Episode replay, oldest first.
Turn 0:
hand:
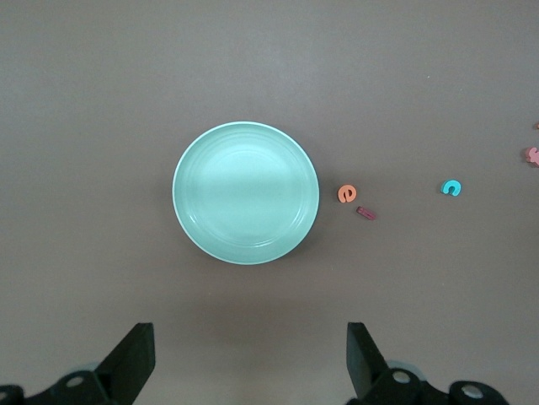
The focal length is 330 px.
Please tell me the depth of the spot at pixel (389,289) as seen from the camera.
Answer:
19.8 in
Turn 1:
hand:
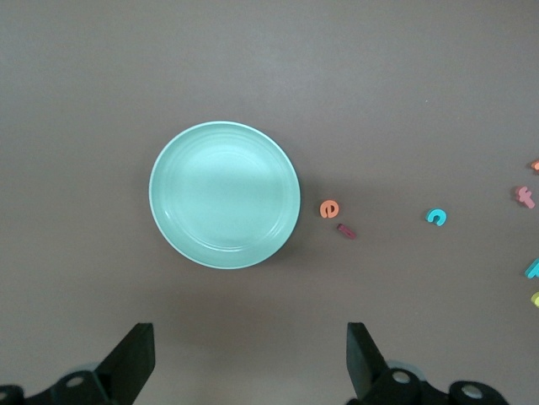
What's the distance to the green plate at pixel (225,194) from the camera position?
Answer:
17.6 in
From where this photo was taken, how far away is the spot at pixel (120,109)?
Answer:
16.6 in
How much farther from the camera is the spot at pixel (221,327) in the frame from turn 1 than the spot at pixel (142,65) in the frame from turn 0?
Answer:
3.2 in
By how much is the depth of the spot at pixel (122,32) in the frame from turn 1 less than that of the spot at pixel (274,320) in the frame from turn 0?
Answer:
4.6 in
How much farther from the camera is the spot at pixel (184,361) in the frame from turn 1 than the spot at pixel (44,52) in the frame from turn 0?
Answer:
4.1 in
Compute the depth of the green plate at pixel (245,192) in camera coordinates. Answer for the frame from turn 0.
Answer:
18.1 in
